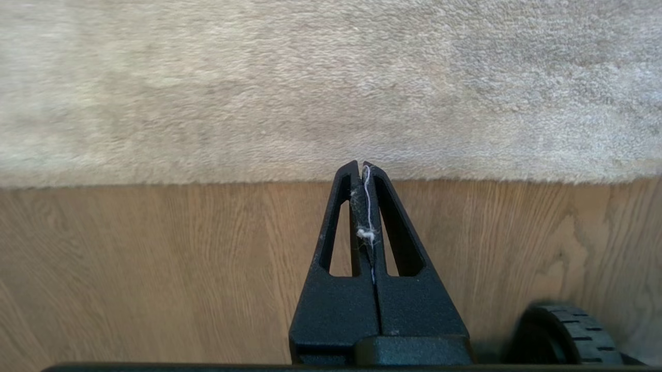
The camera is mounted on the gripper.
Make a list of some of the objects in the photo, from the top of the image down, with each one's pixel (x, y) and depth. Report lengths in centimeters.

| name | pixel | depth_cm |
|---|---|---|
| beige rug | [92, 92] | 35.8 |
| black rubber wheel | [544, 334] | 47.2 |

